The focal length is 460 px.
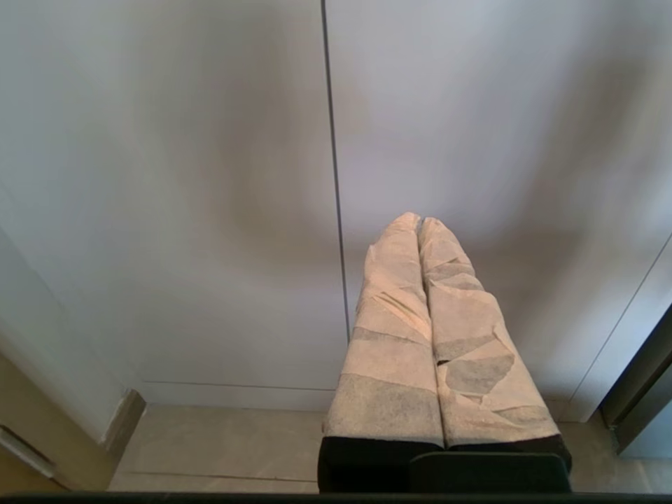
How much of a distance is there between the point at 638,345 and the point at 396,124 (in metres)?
0.60

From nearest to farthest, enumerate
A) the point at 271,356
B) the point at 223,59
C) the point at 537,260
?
the point at 223,59 < the point at 537,260 < the point at 271,356

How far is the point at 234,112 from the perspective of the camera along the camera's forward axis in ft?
1.74

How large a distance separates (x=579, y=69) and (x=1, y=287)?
2.665 feet

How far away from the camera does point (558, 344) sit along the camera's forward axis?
0.78 metres

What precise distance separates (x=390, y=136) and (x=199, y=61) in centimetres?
22.0

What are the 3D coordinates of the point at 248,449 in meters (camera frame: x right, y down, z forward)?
(-0.193, 0.441, 1.031)

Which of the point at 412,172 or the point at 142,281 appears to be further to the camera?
the point at 142,281

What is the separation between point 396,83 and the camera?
0.48 metres

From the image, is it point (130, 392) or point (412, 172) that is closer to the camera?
point (412, 172)

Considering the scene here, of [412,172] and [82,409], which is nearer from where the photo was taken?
[412,172]

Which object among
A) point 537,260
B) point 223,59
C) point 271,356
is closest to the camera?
point 223,59

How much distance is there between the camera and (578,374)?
838mm

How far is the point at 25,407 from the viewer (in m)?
0.77

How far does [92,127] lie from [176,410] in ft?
2.49

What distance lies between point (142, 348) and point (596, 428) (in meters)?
0.98

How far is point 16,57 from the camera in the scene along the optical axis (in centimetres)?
50.9

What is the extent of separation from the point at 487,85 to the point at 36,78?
487 mm

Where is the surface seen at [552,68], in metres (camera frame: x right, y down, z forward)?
(0.223, -0.189, 0.451)

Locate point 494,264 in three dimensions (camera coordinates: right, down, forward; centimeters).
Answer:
(23.5, 1.8, 65.8)

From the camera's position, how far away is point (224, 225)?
25.85 inches

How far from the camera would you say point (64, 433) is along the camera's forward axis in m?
0.86

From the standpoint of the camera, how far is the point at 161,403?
1.09 m
